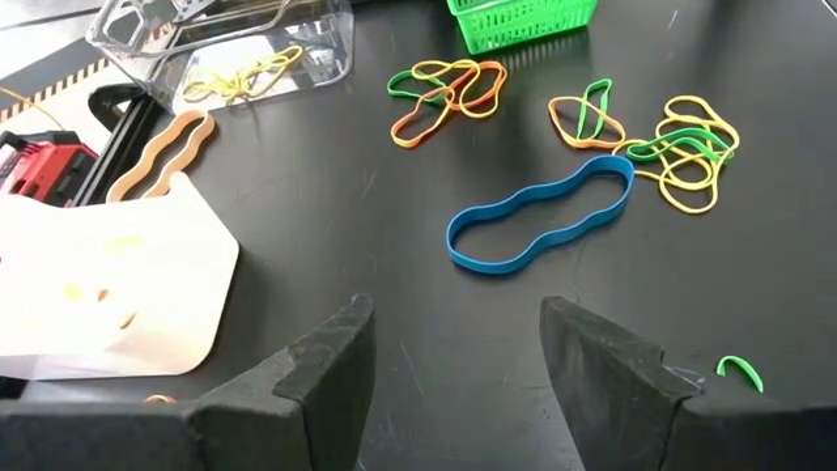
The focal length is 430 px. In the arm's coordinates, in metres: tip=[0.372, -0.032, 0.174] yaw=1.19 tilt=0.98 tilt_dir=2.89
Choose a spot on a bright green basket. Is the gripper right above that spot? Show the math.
Bright green basket: at (501, 24)
Going straight down, the gripper lands at: (497, 439)
Gap right in the picture ≈ 0.044 m
Gap up in the picture ≈ 0.366 m
Picture right, in the arm's axes = (cos(yaw), sin(yaw)) = (cos(1.19), sin(1.19)) = (0.372, 0.928)
Picture up, in the arm's axes = (-sin(yaw), cos(yaw)) = (-0.928, 0.372)
Move = gap right · picture right + gap up · picture up = 0.044 · (0.372, 0.928) + 0.366 · (-0.928, 0.372) = (-0.323, 0.177) m
New position = tip + move = (0.372, -0.032) + (-0.323, 0.177) = (0.049, 0.145) m
Length of the move = √((-0.323)² + 0.177²) = 0.368 m
Lined up (within 0.02 m)? 0.368 ≥ 0.02, so no
